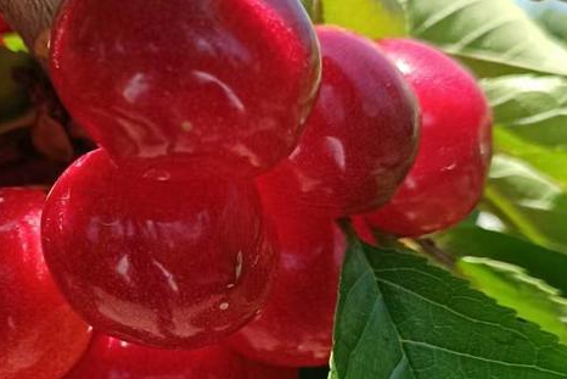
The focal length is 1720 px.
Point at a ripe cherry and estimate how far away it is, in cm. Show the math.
Pixel: (185, 57)
Opposite edges: (63, 0), (304, 117)
Size in the image = √((304 - 63)² + (117 - 0)²) = 268 px
Actual size ≈ 2.6 cm
Depth = focal length × actual size / size in the image = 1720 × 2.6 / 268 = 16.7 cm
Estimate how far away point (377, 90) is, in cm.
19.2
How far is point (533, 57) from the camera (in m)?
0.255
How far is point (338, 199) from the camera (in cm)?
19.2
